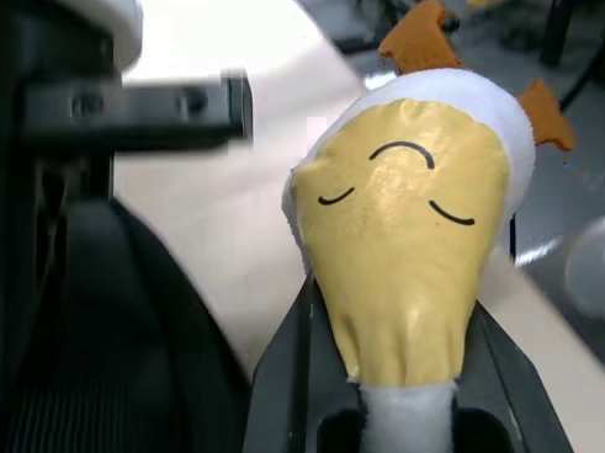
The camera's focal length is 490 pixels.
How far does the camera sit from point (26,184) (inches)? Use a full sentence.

Along the camera's viewing axis, point (26,184) is 4.0 inches out.

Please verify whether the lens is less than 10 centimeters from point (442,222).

Yep

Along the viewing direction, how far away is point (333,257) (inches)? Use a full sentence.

The range from the camera to point (333,257) is 2.8 inches.

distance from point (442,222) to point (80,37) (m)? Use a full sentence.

Between point (442,222) and point (80,37), the distance is 0.095 meters.

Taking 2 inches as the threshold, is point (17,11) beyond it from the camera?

Yep

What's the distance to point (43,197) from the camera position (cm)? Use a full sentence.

Relative to the camera, point (43,197) sits at a depth of 10.6 centimeters.

